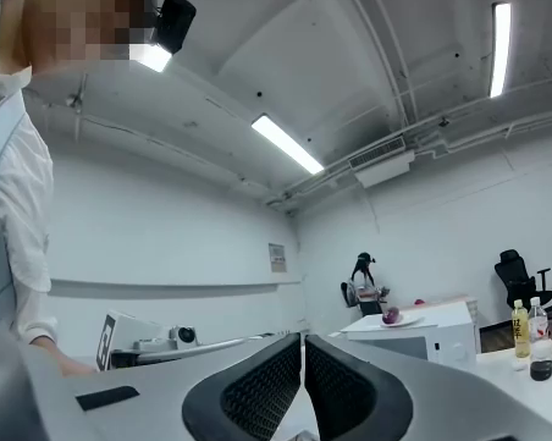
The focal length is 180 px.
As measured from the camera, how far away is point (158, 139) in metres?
2.04

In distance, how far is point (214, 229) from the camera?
274.6 centimetres

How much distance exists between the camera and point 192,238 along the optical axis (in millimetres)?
2444

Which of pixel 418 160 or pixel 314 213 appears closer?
pixel 418 160

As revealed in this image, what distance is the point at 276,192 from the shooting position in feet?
10.86

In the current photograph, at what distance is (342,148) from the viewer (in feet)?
10.05

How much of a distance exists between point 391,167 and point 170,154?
3.30 metres

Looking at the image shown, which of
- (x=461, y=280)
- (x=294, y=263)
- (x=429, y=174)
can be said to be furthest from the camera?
(x=294, y=263)

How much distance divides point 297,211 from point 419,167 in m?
2.70

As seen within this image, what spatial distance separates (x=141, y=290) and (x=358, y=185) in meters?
3.87

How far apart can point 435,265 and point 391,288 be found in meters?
0.83

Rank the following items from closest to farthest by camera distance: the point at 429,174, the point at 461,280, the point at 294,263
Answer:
the point at 461,280 < the point at 429,174 < the point at 294,263

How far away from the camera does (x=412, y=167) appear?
283.1 cm

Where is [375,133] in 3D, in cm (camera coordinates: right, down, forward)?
(163.5, -152.7, 276.9)

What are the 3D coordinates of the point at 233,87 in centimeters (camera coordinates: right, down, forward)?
(-52.4, -155.9, 198.0)

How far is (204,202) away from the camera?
9.144ft

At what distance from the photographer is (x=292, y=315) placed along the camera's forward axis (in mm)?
3241

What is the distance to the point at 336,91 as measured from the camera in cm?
211.0

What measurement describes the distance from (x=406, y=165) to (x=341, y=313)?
2867mm

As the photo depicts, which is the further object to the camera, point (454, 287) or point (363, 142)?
point (363, 142)

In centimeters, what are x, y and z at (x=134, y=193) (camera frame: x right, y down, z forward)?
(-173.9, -36.5, 206.7)

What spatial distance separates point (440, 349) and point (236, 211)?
3.12 m

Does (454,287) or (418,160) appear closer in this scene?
(454,287)
